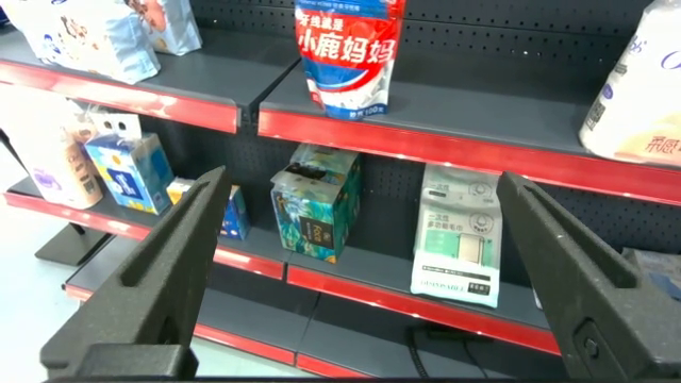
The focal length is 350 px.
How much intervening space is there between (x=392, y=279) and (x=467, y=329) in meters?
0.173

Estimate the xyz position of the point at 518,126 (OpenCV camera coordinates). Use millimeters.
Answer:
(239, -96, 473)

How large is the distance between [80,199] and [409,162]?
2.669ft

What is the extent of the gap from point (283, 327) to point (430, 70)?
77.5 cm

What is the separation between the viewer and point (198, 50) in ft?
2.154

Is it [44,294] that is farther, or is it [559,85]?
[44,294]

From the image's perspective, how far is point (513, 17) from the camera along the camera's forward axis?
59.5 cm

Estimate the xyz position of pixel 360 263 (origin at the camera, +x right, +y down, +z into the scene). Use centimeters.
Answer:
(4.0, 14.4, 76.2)

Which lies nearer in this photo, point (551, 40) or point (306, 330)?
point (551, 40)

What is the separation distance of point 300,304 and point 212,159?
49.2 centimetres

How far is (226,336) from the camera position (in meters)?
0.974

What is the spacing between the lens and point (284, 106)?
505mm

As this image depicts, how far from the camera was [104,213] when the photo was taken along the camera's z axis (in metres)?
0.865

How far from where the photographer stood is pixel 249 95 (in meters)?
0.524

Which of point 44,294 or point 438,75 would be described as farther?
point 44,294

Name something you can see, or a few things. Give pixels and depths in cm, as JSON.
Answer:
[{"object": "pouch", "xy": [349, 53], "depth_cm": 43.6}]

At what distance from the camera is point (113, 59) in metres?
0.526

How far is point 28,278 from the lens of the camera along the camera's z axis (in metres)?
1.279
